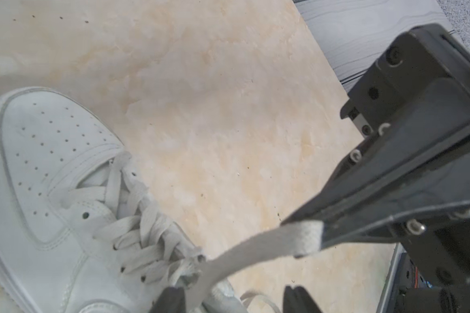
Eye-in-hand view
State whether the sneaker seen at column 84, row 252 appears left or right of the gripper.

left

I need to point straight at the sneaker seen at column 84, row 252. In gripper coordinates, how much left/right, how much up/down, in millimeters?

left by 82 and down by 35

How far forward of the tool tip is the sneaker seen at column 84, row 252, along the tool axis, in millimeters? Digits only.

49

